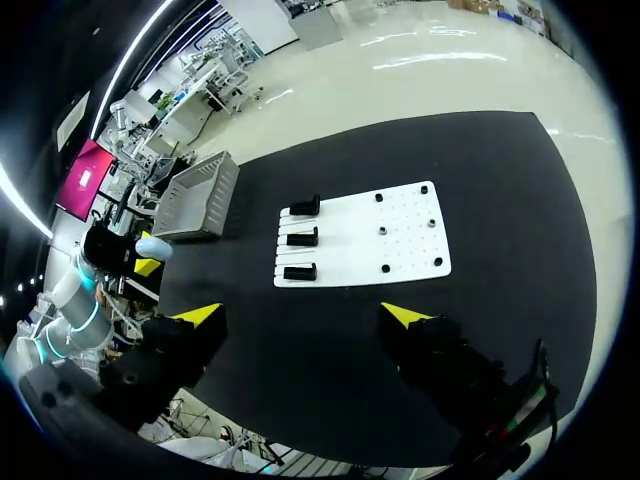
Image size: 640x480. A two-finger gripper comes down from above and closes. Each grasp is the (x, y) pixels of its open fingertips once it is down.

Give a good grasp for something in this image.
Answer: [[302, 286], [304, 263]]

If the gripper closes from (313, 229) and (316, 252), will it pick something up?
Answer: Yes

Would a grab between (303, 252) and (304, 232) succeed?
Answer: Yes

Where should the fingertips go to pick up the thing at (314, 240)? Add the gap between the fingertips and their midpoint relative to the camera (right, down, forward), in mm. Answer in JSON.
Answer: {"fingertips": [[306, 252], [308, 231]], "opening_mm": 40, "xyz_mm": [-2, 14, 369]}

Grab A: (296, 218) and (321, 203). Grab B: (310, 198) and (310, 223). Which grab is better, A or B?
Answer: B

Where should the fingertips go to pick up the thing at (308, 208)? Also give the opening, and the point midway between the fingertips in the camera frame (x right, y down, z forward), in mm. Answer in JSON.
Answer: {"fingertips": [[290, 220], [328, 200]], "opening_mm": 83, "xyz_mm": [1, -43, 391]}

